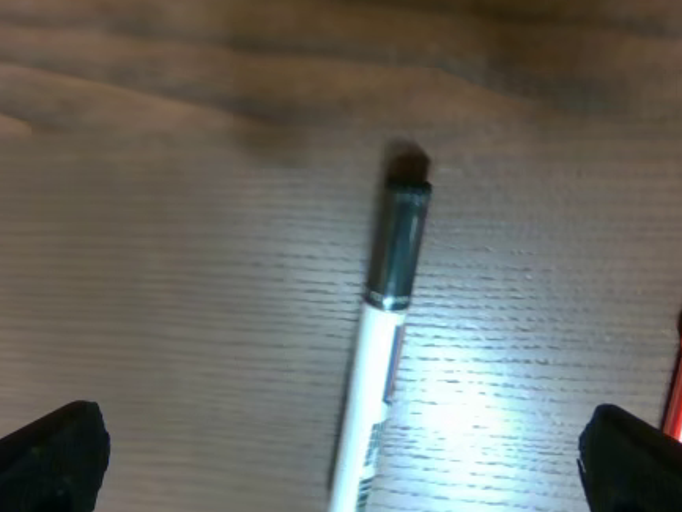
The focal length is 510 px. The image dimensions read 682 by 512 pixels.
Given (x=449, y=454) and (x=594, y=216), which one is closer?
(x=594, y=216)

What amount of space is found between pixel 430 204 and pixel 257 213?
0.182ft

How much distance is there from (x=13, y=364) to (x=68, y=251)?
0.06m

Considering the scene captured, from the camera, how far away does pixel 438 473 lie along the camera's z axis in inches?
7.55

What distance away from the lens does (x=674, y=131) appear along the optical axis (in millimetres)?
142

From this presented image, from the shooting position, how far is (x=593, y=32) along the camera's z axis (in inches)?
5.40

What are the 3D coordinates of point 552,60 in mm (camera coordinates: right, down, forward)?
(58, -54, 141)

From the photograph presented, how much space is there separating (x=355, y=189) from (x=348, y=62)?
0.04 meters

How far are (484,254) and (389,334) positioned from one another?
0.128 feet

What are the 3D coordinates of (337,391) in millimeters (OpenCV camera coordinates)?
(-1, 49, 185)

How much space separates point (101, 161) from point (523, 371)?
0.16m

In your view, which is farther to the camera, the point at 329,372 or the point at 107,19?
the point at 329,372

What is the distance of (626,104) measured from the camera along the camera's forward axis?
142mm

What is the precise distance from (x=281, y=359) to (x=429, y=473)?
0.07 metres

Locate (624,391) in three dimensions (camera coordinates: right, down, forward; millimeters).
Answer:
(95, 45, 171)

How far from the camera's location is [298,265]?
0.560ft

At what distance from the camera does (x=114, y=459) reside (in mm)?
210

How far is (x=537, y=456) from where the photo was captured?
0.602 ft

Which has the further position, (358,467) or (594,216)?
(358,467)

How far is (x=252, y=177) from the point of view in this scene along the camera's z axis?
0.16 metres

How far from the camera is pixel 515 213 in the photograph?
0.511ft
